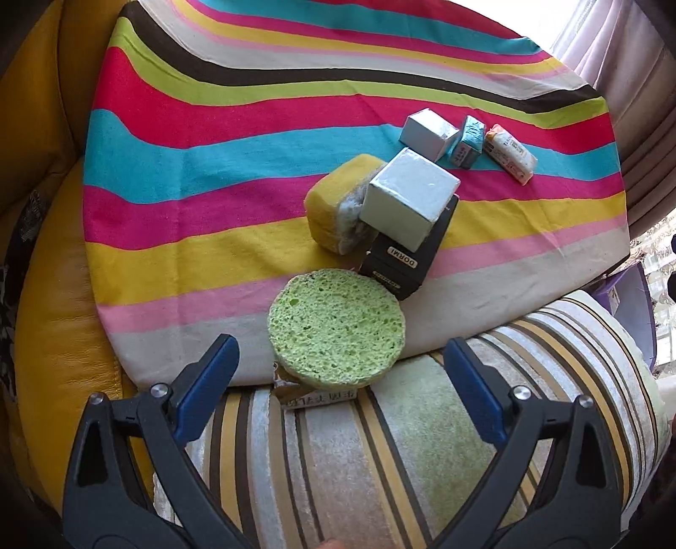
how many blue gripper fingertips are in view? There are two blue gripper fingertips in view.
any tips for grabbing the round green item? Close gently on its sides, since it looks soft and porous, and lift slowly so the box under it isn't dragged along.
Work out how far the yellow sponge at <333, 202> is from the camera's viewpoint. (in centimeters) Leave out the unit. 14.7
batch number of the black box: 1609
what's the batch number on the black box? Batch 1609
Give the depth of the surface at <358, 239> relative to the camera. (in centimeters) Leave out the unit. 17.3
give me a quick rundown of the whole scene A brightly striped cloth is spread over what looks like a yellow leather seat, with a striped cushion in front. Small boxes, sponges and a packet sit on and around the cloth. There's a curtain and bright light at the top right.
